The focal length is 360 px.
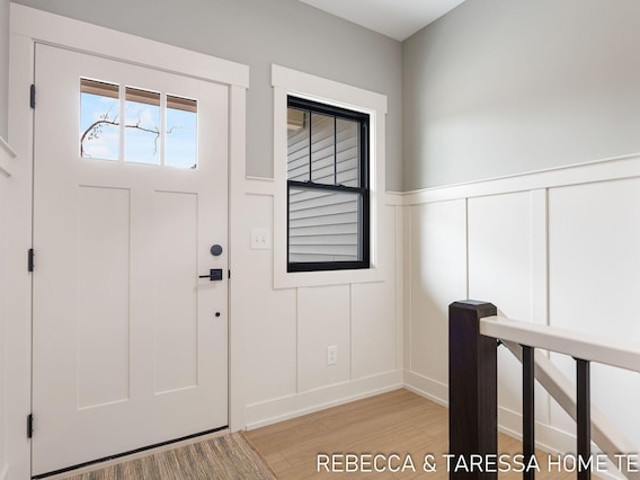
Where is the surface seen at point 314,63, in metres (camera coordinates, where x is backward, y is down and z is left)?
(-2.66, -1.29, 0.04)

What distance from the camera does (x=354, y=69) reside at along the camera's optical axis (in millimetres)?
2858

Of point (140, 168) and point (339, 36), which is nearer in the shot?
point (140, 168)

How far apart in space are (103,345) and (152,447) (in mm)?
660

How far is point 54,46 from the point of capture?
185 centimetres

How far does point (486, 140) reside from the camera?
8.19 feet

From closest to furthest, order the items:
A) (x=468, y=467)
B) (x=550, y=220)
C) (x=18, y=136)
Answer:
(x=468, y=467), (x=18, y=136), (x=550, y=220)

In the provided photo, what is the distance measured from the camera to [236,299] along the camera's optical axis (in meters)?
2.33

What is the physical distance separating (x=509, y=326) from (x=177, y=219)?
73.0 inches

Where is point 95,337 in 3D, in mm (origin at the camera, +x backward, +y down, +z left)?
(-1936, 518, 1196)

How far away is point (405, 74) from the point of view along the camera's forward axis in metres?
3.13

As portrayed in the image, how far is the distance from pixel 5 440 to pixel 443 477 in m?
2.10

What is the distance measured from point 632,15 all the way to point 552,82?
16.6 inches

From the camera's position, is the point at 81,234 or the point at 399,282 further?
the point at 399,282

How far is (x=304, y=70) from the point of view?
262cm

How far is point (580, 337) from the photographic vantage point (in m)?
0.78

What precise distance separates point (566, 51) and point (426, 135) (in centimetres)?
104

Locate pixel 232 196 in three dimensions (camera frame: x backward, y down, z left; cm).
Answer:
(-233, -28, 56)

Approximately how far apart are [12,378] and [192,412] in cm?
91

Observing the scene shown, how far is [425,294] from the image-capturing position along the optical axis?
115 inches

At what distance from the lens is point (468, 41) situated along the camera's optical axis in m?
2.61

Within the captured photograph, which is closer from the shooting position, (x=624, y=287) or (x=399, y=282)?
(x=624, y=287)

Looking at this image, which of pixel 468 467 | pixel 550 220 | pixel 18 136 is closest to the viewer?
pixel 468 467
